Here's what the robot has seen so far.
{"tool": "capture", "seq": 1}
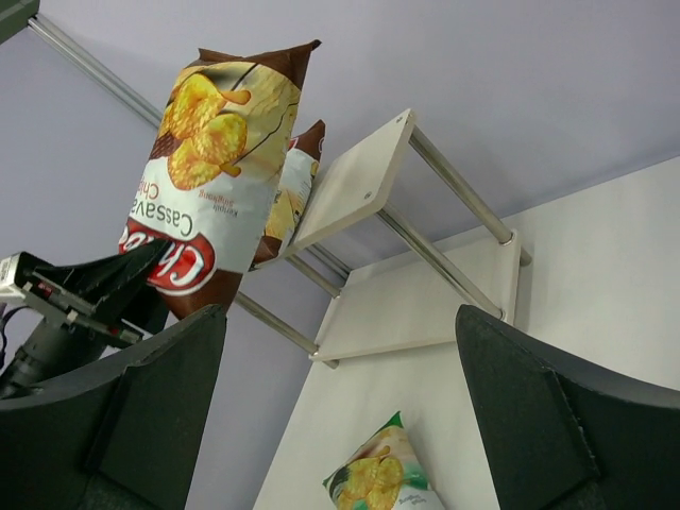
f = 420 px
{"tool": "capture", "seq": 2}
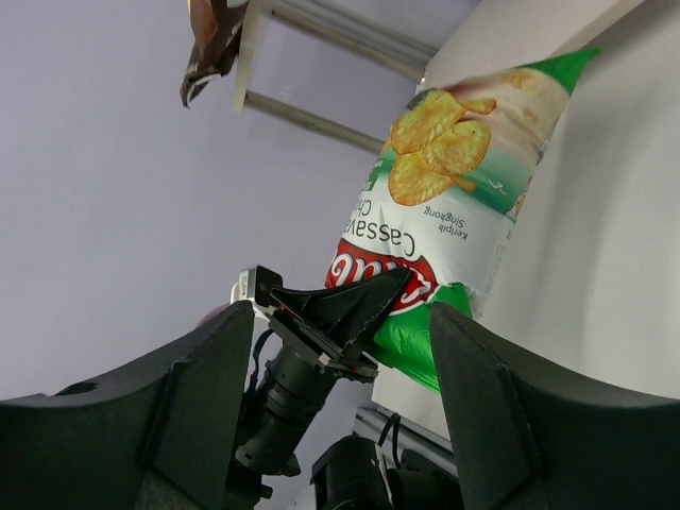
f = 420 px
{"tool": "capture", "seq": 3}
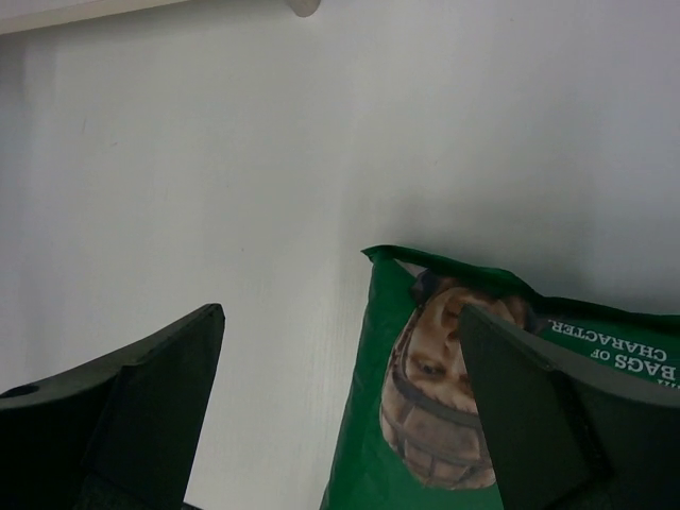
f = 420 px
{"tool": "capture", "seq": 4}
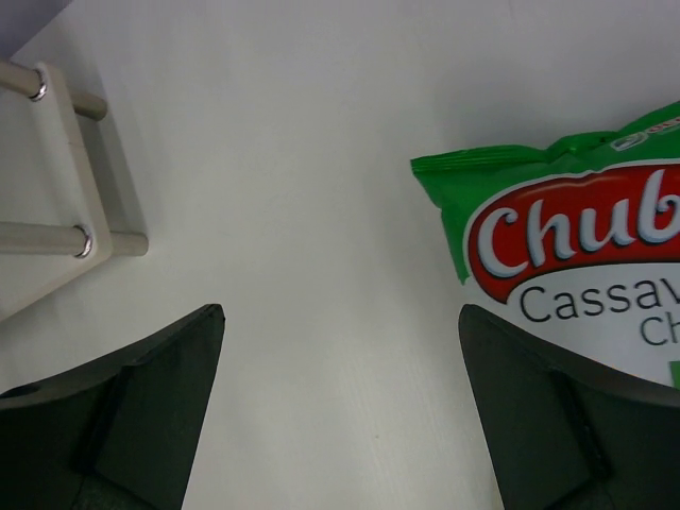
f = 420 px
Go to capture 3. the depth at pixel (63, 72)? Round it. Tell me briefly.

Pixel (63, 72) sits about 40 cm away.

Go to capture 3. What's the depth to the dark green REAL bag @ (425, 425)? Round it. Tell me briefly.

Depth: 22 cm.

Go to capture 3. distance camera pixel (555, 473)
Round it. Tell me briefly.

It's about 8 cm away.

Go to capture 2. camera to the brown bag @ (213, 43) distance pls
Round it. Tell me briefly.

42 cm from the camera.

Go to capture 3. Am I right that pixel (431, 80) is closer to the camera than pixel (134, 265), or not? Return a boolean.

true

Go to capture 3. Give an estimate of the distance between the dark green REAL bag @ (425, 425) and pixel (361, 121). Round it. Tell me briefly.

Roughly 20 cm in a straight line.

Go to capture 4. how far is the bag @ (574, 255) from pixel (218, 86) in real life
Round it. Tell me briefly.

About 33 cm apart.

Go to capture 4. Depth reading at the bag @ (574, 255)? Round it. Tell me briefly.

Depth: 20 cm.

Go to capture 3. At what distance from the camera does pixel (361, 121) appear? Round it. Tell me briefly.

Somewhere near 29 cm.

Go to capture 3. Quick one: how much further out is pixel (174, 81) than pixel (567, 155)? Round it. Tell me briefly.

About 11 cm further away.

